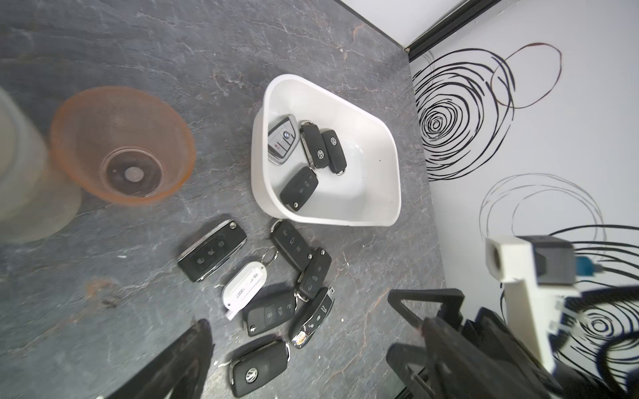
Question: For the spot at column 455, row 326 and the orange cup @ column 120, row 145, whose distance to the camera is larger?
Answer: Between the spot at column 455, row 326 and the orange cup @ column 120, row 145, the object deeper in the scene is the spot at column 455, row 326.

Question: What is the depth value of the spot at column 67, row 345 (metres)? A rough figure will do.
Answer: The camera is separated from the spot at column 67, row 345 by 0.17 metres.

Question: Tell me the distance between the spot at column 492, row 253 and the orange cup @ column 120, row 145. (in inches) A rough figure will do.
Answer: The straight-line distance between the spot at column 492, row 253 and the orange cup @ column 120, row 145 is 13 inches.

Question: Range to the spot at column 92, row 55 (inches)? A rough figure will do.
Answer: The distance from the camera to the spot at column 92, row 55 is 8 inches.

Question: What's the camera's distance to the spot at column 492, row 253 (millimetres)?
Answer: From where the picture was taken, the spot at column 492, row 253 is about 188 millimetres away.

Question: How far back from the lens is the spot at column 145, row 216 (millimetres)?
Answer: From the viewpoint of this photo, the spot at column 145, row 216 is 210 millimetres away.

